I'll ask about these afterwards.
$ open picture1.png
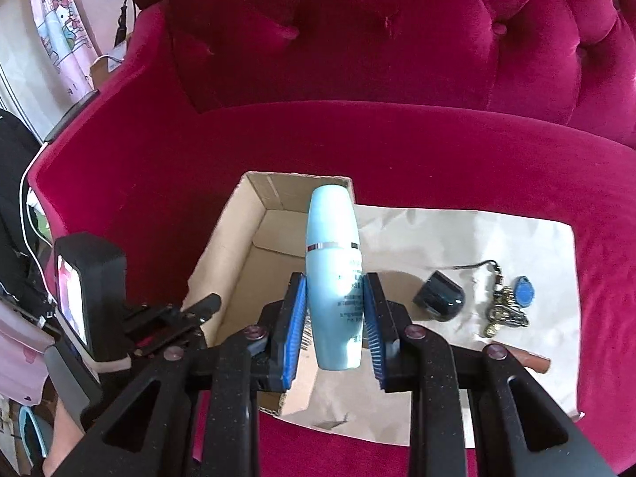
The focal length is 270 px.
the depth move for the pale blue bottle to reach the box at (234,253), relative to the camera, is farther
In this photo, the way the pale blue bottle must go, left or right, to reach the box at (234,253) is left.
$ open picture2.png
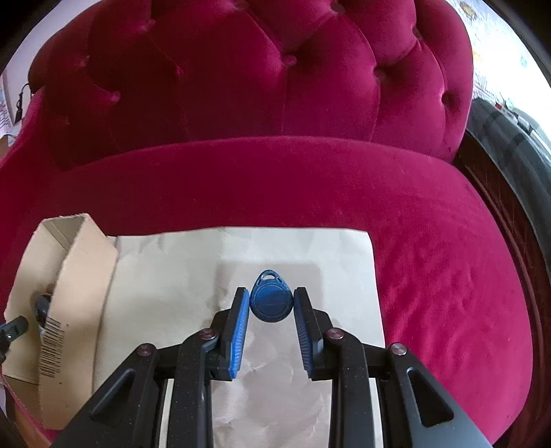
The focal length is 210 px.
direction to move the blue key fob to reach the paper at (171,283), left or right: left
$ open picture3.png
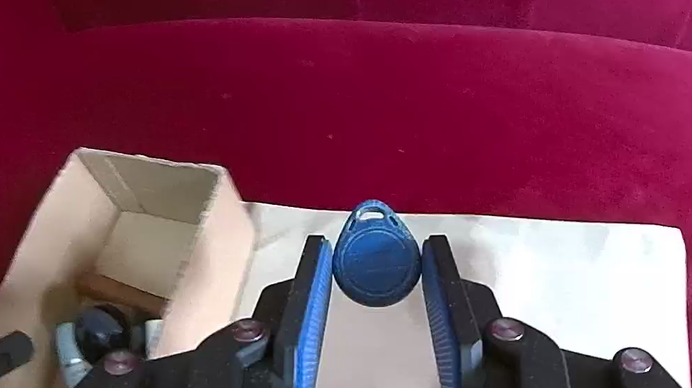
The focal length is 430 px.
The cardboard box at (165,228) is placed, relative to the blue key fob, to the left in this shot.
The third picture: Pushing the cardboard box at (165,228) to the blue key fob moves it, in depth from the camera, closer
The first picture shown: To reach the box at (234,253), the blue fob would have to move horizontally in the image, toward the left.
